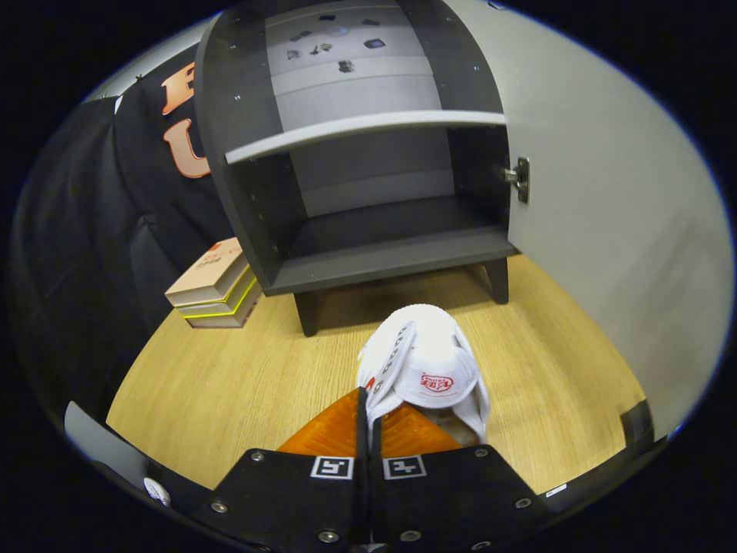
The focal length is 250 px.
Prompt: Work out how far pixel x=538, y=262 is from the camera's viewpoint.
1: 24 cm 2: 40 cm
Response: 1

Prompt: Quick one: depth of pixel x=307, y=435?
1: 4 cm 2: 9 cm
Response: 2

Prompt: How far is the open shoe cabinet at x=363, y=192 away from pixel x=242, y=224?
1: 7 cm 2: 31 cm 3: 14 cm 4: 67 cm
Response: 2

Prompt: Depth reading at the open shoe cabinet at x=363, y=192?
1: 21 cm 2: 14 cm 3: 50 cm 4: 33 cm
Response: 3

